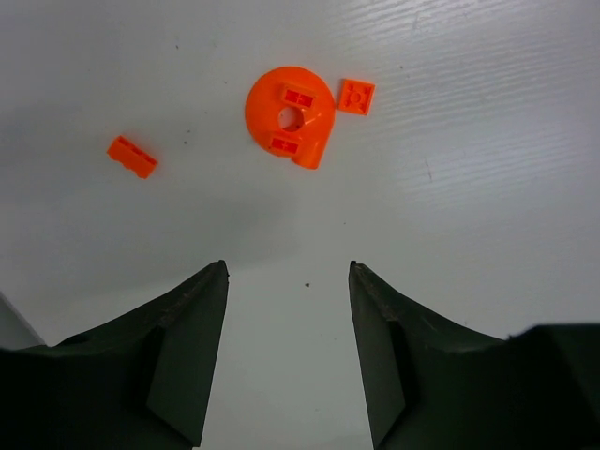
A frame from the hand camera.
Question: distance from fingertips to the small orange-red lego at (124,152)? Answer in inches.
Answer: 4.5

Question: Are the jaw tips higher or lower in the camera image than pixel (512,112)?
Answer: lower

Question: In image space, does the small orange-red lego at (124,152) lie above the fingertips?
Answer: yes

